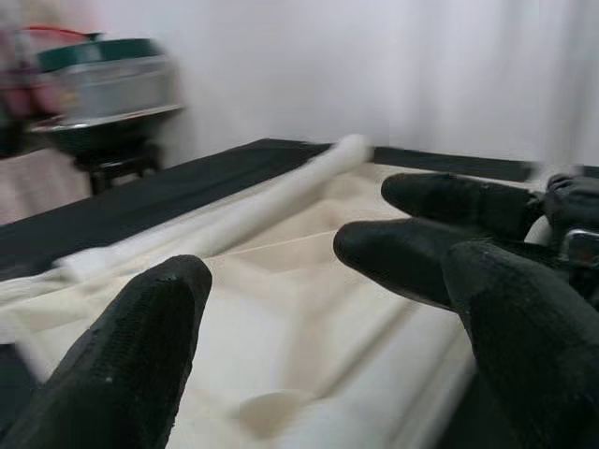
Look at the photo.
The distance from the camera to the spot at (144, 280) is 7.8 centimeters.
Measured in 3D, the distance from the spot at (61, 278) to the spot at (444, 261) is 34.0 centimeters.
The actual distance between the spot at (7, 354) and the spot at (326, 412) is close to 26.1 centimeters.
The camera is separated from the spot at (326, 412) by 18.0 centimeters.
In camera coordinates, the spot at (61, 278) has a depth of 32.7 centimeters.
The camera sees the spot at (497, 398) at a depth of 7.5 centimeters.
